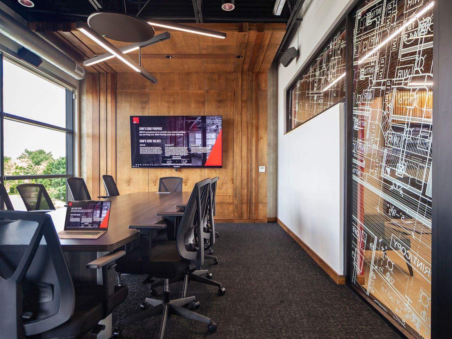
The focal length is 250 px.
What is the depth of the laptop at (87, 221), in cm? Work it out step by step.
Edge pixels: (58, 232), (106, 232)
Physical size: about 35.4 cm
Apparent size = 106 - 58 = 48 px
Depth = focal length * physical size / apparent size = 250 * 35.4 / 48 = 184.4 cm
